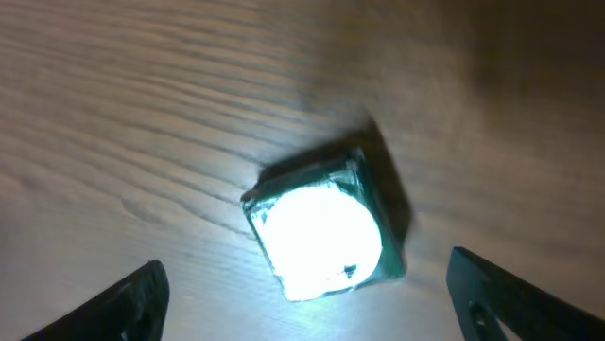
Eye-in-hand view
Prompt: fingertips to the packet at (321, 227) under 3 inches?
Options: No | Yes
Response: Yes

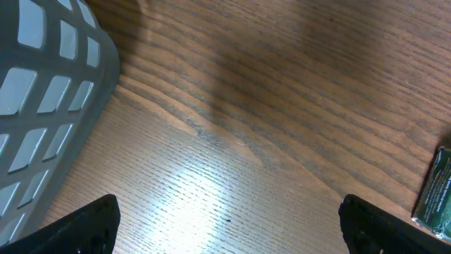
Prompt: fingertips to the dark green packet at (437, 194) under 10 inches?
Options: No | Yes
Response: Yes

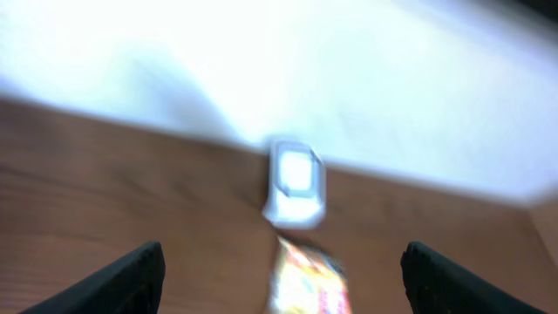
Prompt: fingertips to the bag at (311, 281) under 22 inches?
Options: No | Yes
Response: Yes

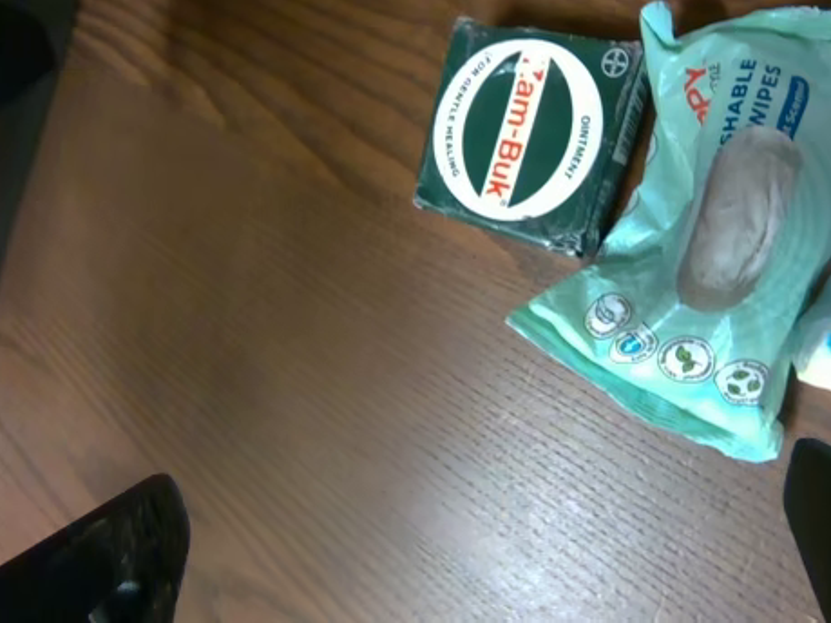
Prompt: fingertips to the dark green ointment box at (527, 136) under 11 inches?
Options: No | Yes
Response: Yes

